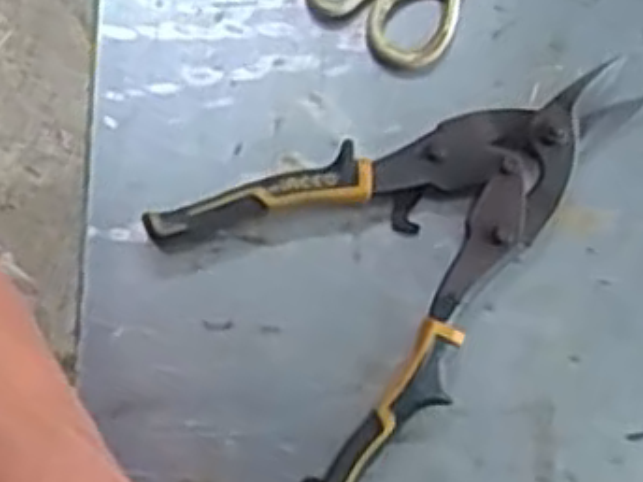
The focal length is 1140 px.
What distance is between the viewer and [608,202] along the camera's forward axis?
0.549 m

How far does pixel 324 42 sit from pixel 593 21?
134mm

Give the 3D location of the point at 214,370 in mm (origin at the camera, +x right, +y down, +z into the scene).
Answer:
(-50, 59, 535)

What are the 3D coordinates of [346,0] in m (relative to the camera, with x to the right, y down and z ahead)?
(0.013, -0.119, 0.561)

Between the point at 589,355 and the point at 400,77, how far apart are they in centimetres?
15.9

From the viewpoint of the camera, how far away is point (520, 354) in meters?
0.543

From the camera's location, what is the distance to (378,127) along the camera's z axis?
1.825ft

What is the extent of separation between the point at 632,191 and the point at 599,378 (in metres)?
0.089

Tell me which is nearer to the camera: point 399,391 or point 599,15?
point 399,391

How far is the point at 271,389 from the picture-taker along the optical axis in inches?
21.03

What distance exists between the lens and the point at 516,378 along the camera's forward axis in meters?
0.541

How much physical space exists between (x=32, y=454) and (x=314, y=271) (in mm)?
209

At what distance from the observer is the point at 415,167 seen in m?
0.539

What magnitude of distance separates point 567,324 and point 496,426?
58 millimetres

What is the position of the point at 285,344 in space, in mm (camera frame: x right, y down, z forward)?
(-17, 47, 538)

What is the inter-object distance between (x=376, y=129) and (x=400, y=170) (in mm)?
28

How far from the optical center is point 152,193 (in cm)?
54.7

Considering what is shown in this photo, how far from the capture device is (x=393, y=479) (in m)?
0.529

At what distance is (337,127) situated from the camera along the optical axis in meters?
0.558
